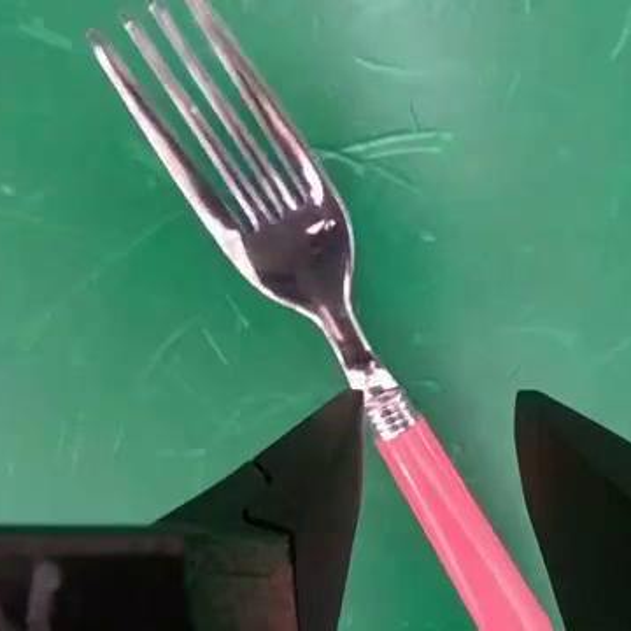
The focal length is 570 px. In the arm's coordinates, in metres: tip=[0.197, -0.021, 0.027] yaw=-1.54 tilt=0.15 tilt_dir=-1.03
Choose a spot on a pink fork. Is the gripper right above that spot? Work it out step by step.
Pink fork: at (319, 307)
Spot straight below the gripper: (413, 349)
Offset right in the image ≈ -0.023 m
Offset up in the image ≈ 0.016 m
Image right, in the arm's axes = (cos(yaw), sin(yaw)) = (cos(-1.54), sin(-1.54)) = (0.031, -1.000)
Image up, in the arm's axes = (-sin(yaw), cos(yaw)) = (1.000, 0.031)
Move = offset right * image right + offset up * image up = -0.023 * (0.031, -1.000) + 0.016 * (1.000, 0.031) = (0.015, 0.023) m
Target = tip + move = (0.197, -0.021) + (0.015, 0.023) = (0.212, 0.002) m
Length of the move = sqrt(0.015^2 + 0.023^2) = 0.027 m
Lined up (within 0.02 m)? 0.027 >= 0.02, so no
